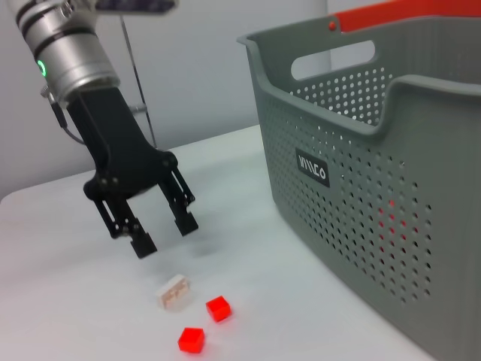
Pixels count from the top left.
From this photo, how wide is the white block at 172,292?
About 2.0 cm across.

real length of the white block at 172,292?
I'd say 3.7 cm.

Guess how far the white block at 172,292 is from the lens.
Somewhere near 42.5 cm.

